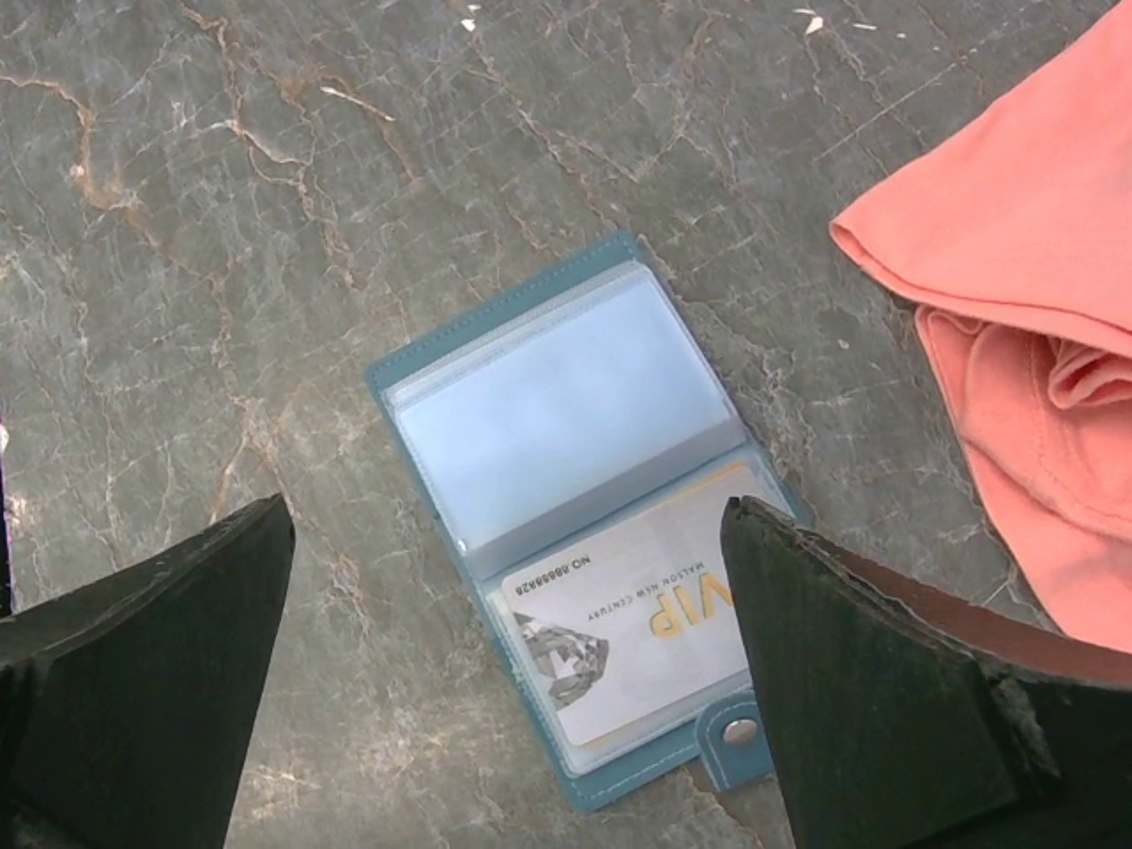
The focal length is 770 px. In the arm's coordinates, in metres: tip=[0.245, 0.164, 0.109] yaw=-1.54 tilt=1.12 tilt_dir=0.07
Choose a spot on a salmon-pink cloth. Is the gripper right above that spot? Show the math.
Salmon-pink cloth: pixel (1113, 266)
Going straight down, the gripper lands at: (535, 548)
Error right in the image ≈ 0.159 m
Error up in the image ≈ 0.070 m
Image right, in the arm's axes = (cos(yaw), sin(yaw)) = (cos(-1.54), sin(-1.54)) = (0.031, -1.000)
Image up, in the arm's axes = (-sin(yaw), cos(yaw)) = (1.000, 0.031)
Move = error right × image right + error up × image up = 0.159 × (0.031, -1.000) + 0.070 × (1.000, 0.031) = (0.075, -0.157) m
Target = tip + move = (0.245, 0.164) + (0.075, -0.157) = (0.320, 0.007) m
Length of the move = √(0.075² + (-0.157)²) = 0.174 m
Lined up (within 0.02 m)? 0.174 ≥ 0.02, so no
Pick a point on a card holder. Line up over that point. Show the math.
Card holder: pixel (563, 427)
Going straight down, the gripper lands at: (535, 548)
Error right in the image ≈ 0.009 m
Error up in the image ≈ 0.037 m
Image right, in the arm's axes = (cos(yaw), sin(yaw)) = (cos(-1.54), sin(-1.54)) = (0.031, -1.000)
Image up, in the arm's axes = (-sin(yaw), cos(yaw)) = (1.000, 0.031)
Move = error right × image right + error up × image up = 0.009 × (0.031, -1.000) + 0.037 × (1.000, 0.031) = (0.037, -0.008) m
Target = tip + move = (0.245, 0.164) + (0.037, -0.008) = (0.282, 0.156) m
Length of the move = √(0.037² + (-0.008)²) = 0.038 m
Already lined up (within 0.02 m)? 0.038 ≥ 0.02, so no
